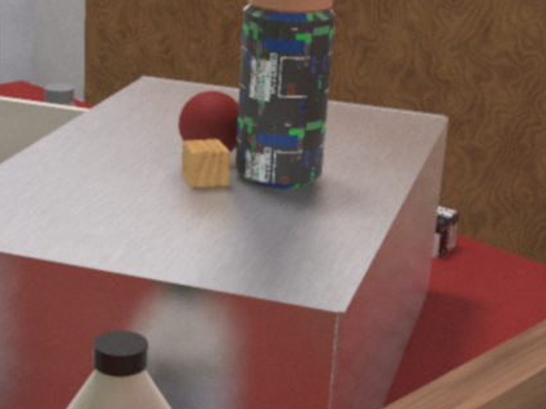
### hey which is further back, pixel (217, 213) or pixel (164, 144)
pixel (164, 144)

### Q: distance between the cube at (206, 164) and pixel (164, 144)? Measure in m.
0.105

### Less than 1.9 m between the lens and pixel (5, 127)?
Yes

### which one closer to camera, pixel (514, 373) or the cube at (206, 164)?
pixel (514, 373)

